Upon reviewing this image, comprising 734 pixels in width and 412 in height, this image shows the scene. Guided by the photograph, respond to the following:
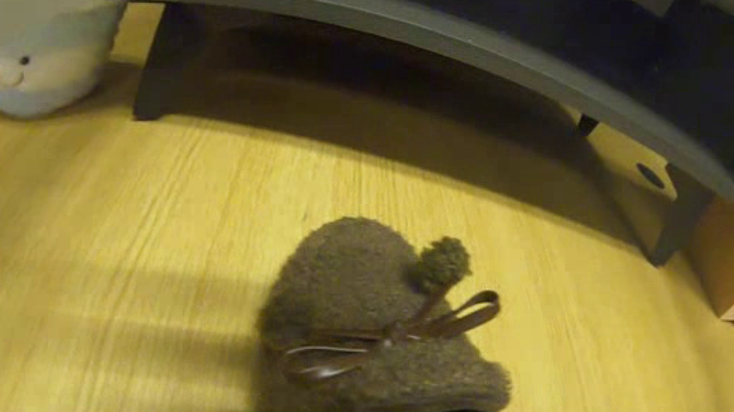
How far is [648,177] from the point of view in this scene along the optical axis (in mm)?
577

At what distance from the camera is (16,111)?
0.263 m

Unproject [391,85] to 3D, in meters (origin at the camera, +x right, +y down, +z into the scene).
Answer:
(0.028, -0.147, 0.463)

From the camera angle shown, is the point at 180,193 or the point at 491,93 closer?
the point at 180,193

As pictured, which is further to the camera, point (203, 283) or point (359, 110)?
point (359, 110)

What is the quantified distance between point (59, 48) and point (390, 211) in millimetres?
265

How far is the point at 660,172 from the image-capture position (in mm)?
630

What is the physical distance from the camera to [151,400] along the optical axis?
0.496 ft

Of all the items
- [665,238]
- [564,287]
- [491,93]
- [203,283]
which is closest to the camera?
[203,283]

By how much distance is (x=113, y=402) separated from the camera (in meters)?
0.144

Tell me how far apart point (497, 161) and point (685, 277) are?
0.253 meters

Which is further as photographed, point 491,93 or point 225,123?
point 491,93

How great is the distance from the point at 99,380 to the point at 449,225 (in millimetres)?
236

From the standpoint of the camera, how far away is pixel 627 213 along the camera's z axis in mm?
443

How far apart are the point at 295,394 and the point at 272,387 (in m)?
0.017

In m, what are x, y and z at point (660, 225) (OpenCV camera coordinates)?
(0.351, 0.002, 0.460)

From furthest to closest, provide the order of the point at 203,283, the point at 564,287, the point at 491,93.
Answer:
the point at 491,93
the point at 564,287
the point at 203,283

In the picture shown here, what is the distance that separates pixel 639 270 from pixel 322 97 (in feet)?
1.094

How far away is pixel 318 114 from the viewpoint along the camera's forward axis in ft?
1.200

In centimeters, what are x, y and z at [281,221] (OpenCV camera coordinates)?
(-4.9, 0.9, 25.6)

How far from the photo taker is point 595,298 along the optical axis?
302mm

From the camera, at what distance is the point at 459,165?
14.70 inches

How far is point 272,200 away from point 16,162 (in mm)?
178
